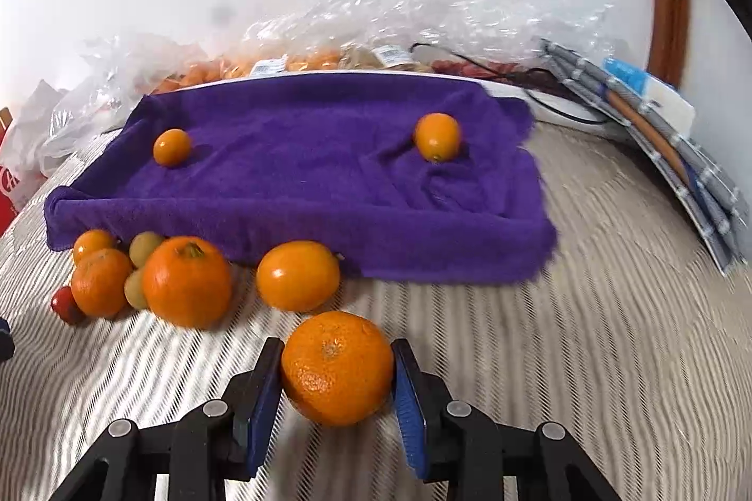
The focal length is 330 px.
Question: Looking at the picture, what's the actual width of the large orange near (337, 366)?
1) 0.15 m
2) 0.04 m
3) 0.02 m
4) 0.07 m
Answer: 2

